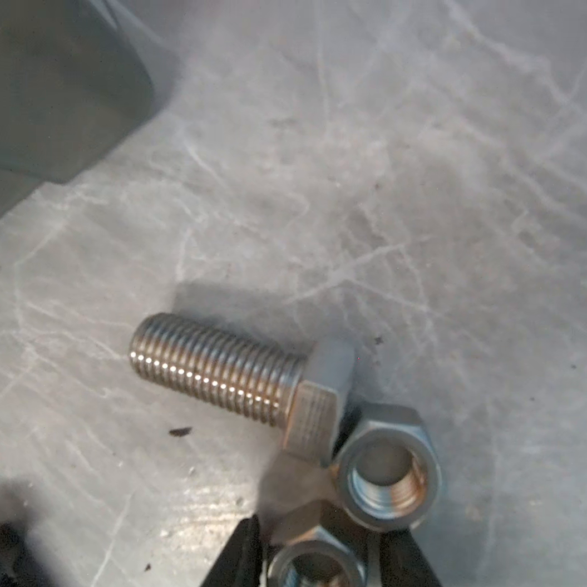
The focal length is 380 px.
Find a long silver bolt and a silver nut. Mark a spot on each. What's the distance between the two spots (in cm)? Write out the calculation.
Long silver bolt: at (288, 390), depth ≈ 7.7 cm
Silver nut: at (317, 546), depth ≈ 8.7 cm
Gap in the image plane ≈ 3.6 cm
Depth gap = 8.7 - 7.7 = 1.0 cm
Total distance = sqrt(gap in the image plane^2 + depth gap^2) = sqrt(3.6^2 + 1.0^2) = 3.7 cm
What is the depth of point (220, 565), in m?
0.08
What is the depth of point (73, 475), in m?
0.10
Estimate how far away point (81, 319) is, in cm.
9.8
